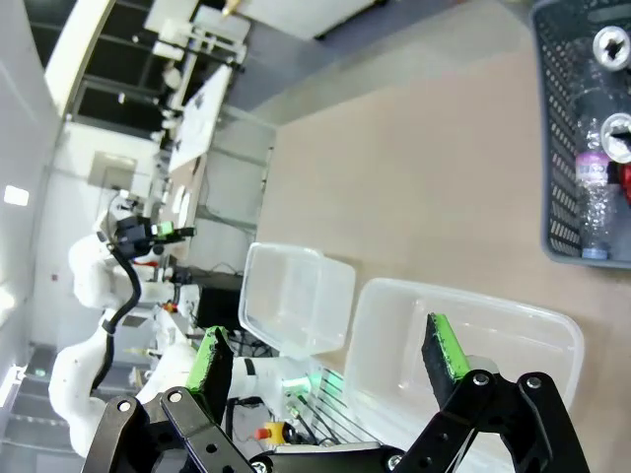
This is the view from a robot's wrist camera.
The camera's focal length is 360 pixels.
Verify: pixel (49, 288) has smaller depth from the camera than pixel (398, 41).
A) Yes
B) No
=> B
I want to know how far pixel (355, 344) is from the camera.
A) 20.7 inches
B) 38.9 inches
=> A
Can you measure pixel (355, 344) to pixel (49, 288)?
A) 224.6 inches
B) 1764.8 inches
C) 446.6 inches
D) 887.7 inches
=> A
Depth reading at pixel (44, 445)?
A) 296.8 inches
B) 94.3 inches
C) 167.3 inches
D) 53.1 inches
=> B
What's the distance to pixel (519, 63) from the camera position?
A) 56.8 inches
B) 31.4 inches
C) 17.4 inches
D) 102.6 inches
=> C
Tell me the distance from the viewpoint to pixel (471, 324).
A) 18.4 inches
B) 10.2 inches
=> A
